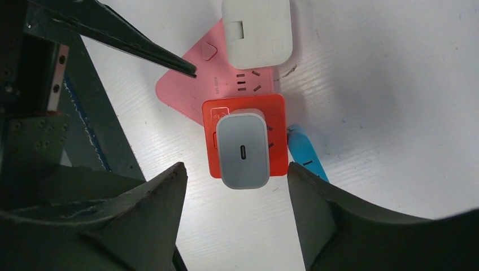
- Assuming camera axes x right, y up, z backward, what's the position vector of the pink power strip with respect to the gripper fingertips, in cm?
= (-1.5, 6.9, -7.6)
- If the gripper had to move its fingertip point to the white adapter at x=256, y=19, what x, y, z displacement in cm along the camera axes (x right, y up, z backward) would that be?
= (1.5, 11.3, -4.7)
